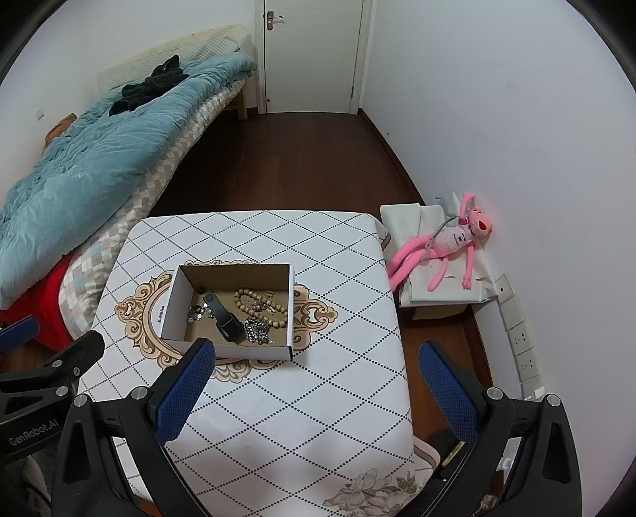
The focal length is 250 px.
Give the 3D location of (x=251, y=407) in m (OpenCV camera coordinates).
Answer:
(-0.086, 0.182, 0.282)

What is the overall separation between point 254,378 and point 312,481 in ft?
0.54

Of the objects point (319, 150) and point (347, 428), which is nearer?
point (347, 428)

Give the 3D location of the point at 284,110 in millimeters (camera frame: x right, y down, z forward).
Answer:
(-284, -1445, 1870)

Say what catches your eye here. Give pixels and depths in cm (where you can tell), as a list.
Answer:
- pink plush toy (445, 246): 73.0 cm
- table (338, 254): 43.4 cm
- black watch-like band (224, 318)
- door (314, 51)
- silver chain (258, 331)
- open white cardboard box (171, 306): 29.2 cm

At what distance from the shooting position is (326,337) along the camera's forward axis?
0.35 meters

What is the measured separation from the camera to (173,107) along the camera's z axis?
2.157ft

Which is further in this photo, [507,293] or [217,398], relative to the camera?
[507,293]

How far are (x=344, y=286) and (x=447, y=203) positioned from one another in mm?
692

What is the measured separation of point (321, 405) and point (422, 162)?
116.0cm

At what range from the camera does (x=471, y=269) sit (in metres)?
0.68

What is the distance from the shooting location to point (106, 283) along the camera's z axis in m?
0.36

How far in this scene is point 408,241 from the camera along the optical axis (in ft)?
2.50

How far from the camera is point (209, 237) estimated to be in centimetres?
44.3

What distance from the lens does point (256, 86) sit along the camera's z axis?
5.317ft

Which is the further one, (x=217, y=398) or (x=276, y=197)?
(x=276, y=197)

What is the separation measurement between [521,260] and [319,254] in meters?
0.59

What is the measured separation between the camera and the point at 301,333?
348mm
